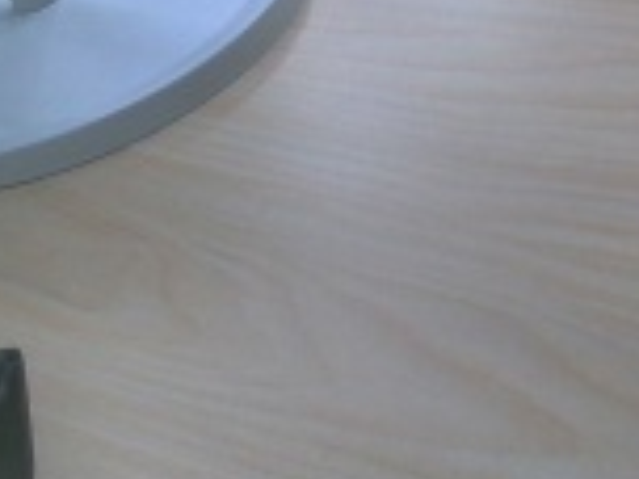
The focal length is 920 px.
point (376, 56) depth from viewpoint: 296 millimetres
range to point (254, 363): 211 millimetres
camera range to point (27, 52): 327 millimetres
